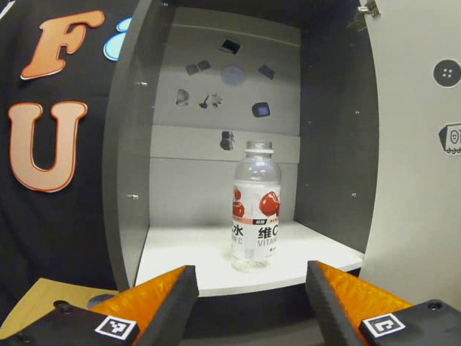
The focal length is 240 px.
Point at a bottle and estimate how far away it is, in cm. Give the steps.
Pixel: (255, 207)
Endpoints: (232, 205), (279, 207)
Span in the image = sqrt((279 - 232)^2 + (207 - 205)^2) = 47 px
Physical span: about 6.1 cm
Distance from the camera = focal length * physical span / span in the image = 240 * 6.1 / 47 = 31.1 cm
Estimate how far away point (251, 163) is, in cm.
30.7
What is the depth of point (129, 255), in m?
0.223
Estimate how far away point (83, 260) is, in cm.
55.1
